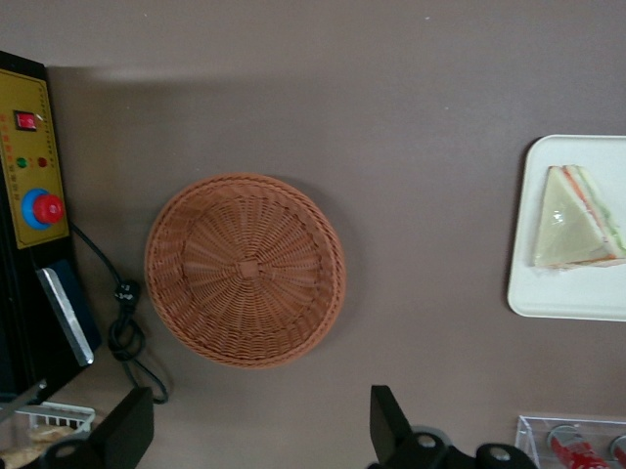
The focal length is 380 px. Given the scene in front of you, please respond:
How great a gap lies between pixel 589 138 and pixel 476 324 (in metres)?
0.31

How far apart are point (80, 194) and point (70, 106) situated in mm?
133

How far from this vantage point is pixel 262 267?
57.9cm

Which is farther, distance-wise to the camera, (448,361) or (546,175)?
(448,361)

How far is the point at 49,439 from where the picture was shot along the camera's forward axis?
2.229 ft

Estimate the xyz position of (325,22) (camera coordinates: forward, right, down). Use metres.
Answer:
(0.515, 0.013, -0.296)

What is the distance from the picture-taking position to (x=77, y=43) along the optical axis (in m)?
0.55

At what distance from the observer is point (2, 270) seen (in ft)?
1.60

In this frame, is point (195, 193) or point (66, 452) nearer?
point (66, 452)

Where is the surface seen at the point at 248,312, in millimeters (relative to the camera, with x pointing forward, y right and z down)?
(597, -105, 115)

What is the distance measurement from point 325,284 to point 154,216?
28.9cm

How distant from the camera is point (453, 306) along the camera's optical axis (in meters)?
0.58

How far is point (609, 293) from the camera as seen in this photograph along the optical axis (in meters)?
0.56

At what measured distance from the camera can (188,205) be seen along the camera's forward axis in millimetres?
548

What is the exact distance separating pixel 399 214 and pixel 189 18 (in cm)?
40.9

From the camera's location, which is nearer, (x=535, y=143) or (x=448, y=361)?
(x=535, y=143)

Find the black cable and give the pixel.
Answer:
[122,333]

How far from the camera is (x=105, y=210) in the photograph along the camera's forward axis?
60.0cm
